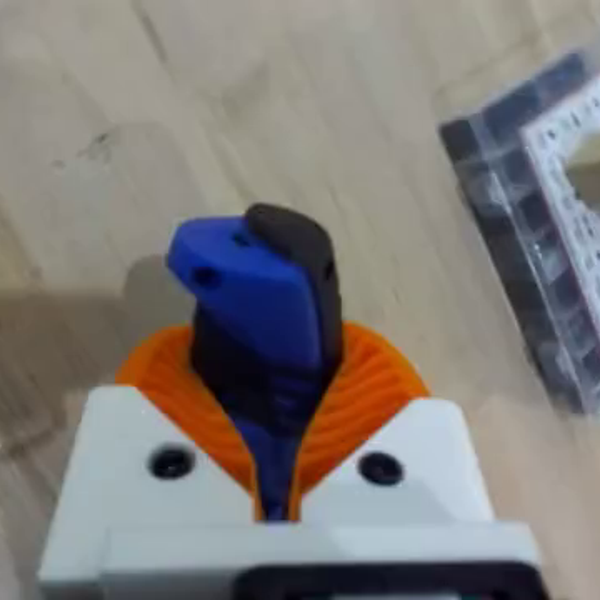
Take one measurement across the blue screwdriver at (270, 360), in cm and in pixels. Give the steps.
Real span ≈ 4.1 cm
Opposite edges: (201, 377), (342, 344)
Span in the image = √((342 - 201)² + (377 - 344)²) = 145 px
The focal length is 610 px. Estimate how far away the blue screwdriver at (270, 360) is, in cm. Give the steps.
Distance from the camera = focal length × real span / span in the image = 610 × 4.1 / 145 = 17.2 cm
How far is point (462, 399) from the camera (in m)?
0.349
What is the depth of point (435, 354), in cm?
33.8
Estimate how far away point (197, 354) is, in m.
0.170
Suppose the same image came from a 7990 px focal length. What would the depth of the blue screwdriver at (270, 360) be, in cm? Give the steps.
Distance from the camera = focal length × real span / span in the image = 7990 × 4.1 / 145 = 225.9 cm
